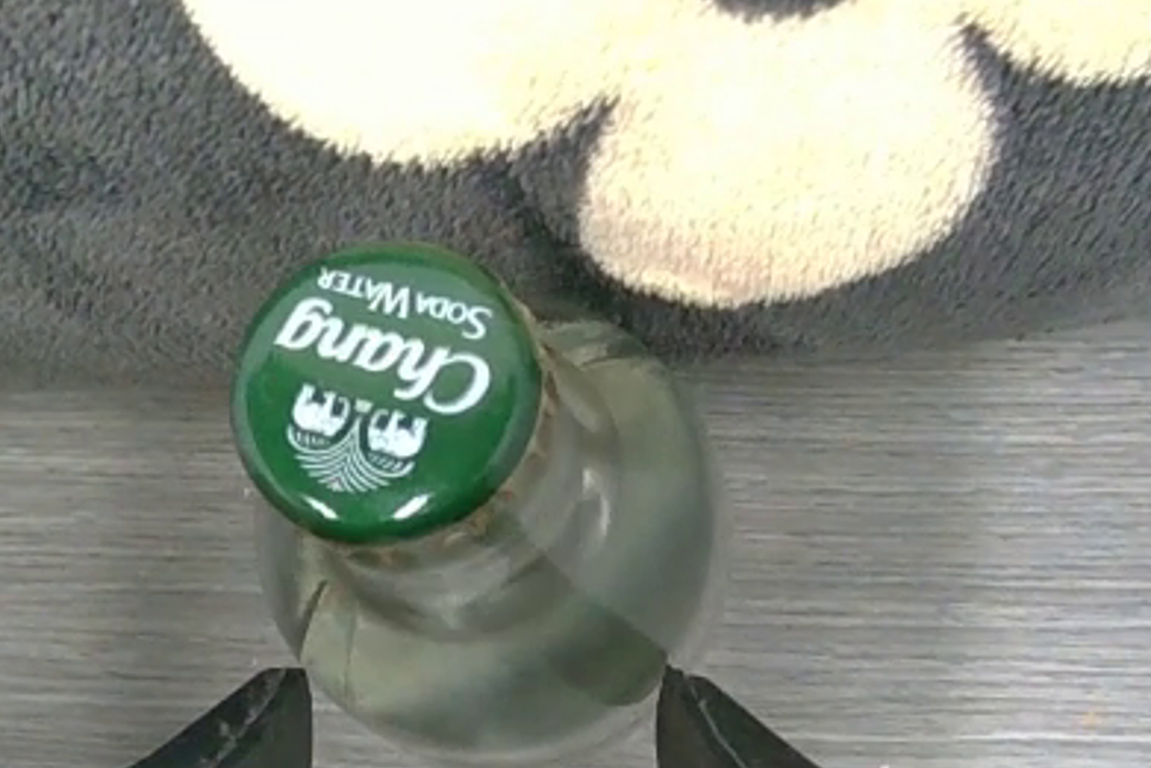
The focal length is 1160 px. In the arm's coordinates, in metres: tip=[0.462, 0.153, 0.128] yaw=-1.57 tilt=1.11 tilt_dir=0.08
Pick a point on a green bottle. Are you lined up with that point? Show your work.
Green bottle: pixel (490, 519)
Going straight down, the gripper lands at: (559, 754)
Offset right in the image ~ 0.009 m, after correcting for the viewing angle (in raw pixels, the point is left of the landing spot)
Offset up in the image ~ 0.010 m
Image right, in the arm's axes = (cos(yaw), sin(yaw)) = (cos(-1.57), sin(-1.57)) = (0.001, -1.000)
Image up, in the arm's axes = (-sin(yaw), cos(yaw)) = (1.000, 0.001)
Move = offset right * image right + offset up * image up = 0.009 * (0.001, -1.000) + 0.010 * (1.000, 0.001) = (0.010, -0.009) m
Target = tip + move = (0.462, 0.153) + (0.010, -0.009) = (0.472, 0.144) m
Length of the move = sqrt(0.010**2 + (-0.009)**2) = 0.013 m
Lined up (within 0.02 m)? 0.013 < 0.02, so yes
